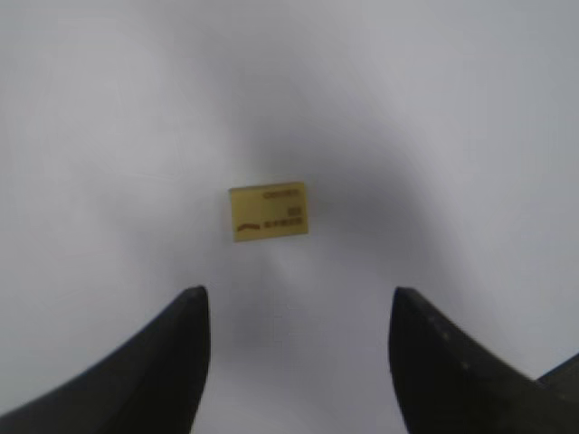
Pointing the fingers straight at the small yellow eraser calls for a shift of 0.013 metres left and 0.006 metres up.
By my estimate, the small yellow eraser is 0.183 metres from the camera.
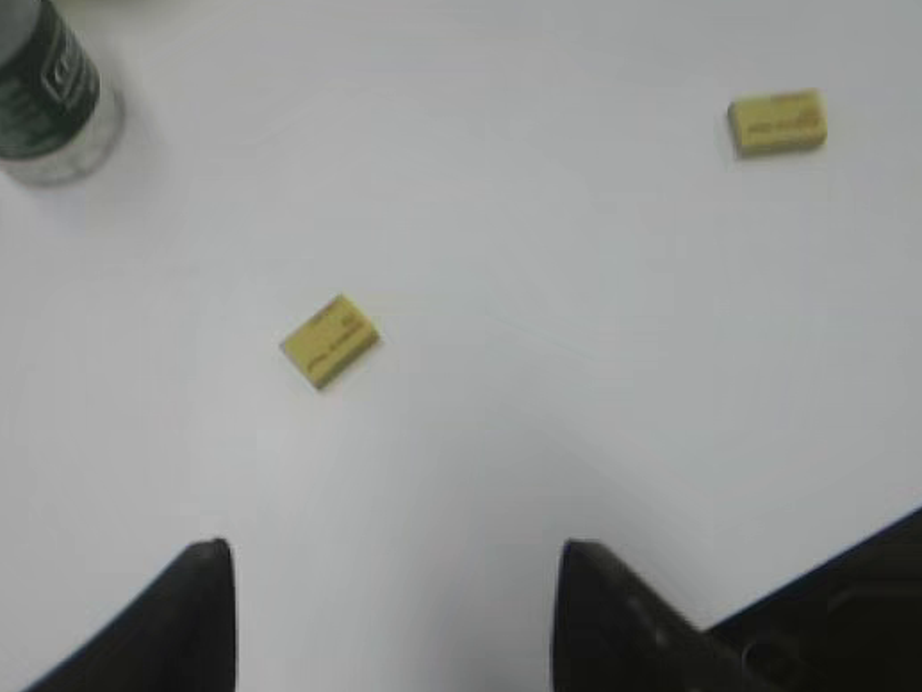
By my estimate, the small yellow eraser at <337, 334> is 0.326 metres from the camera.
